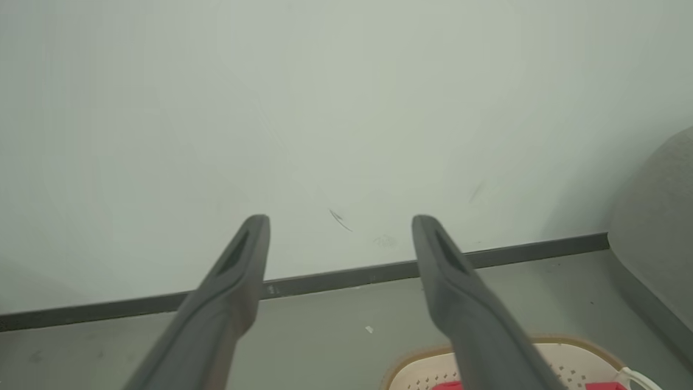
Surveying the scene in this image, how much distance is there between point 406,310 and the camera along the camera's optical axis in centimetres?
69.1

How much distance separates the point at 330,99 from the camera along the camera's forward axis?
547 millimetres

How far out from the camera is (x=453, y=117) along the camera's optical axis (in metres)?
0.580

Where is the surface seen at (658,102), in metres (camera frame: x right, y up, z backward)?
(0.536, 0.157, -0.592)

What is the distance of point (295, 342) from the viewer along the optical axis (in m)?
0.654

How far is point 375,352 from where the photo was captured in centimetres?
62.6

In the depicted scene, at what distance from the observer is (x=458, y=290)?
0.277 feet

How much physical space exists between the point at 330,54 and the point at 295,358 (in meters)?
0.500

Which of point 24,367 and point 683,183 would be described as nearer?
point 683,183

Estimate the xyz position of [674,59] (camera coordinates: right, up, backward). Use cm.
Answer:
(53.2, 21.9, -54.8)

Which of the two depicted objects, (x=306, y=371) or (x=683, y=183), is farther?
(x=306, y=371)

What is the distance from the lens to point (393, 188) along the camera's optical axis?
25.50 inches

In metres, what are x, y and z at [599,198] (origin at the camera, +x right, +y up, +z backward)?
(0.500, -0.008, -0.704)

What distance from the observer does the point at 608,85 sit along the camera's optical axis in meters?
0.568

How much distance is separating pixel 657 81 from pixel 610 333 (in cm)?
43.2

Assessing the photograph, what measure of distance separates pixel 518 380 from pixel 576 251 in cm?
84.4

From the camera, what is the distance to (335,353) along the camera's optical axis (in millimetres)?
629

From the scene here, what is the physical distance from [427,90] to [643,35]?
345 millimetres

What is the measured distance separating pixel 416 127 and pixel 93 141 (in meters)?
0.512

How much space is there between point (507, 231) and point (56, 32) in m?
0.819

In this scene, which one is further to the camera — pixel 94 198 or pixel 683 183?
pixel 94 198
